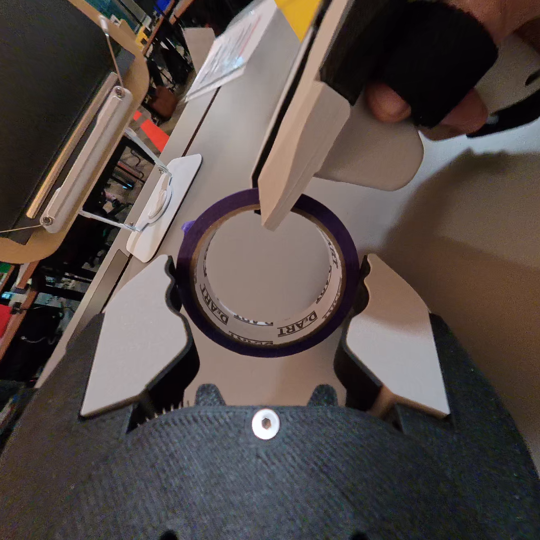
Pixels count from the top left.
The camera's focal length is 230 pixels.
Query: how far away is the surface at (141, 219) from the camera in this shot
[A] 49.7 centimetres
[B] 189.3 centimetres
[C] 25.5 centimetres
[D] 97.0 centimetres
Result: A
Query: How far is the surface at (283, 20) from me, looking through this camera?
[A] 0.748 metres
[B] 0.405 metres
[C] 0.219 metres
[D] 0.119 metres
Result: B
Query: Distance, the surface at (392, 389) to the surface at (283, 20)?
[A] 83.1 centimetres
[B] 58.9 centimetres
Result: B
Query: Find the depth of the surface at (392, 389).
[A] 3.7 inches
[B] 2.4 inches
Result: B
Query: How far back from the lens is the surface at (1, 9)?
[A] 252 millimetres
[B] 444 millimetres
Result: A
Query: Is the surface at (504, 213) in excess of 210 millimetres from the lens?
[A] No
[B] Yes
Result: A
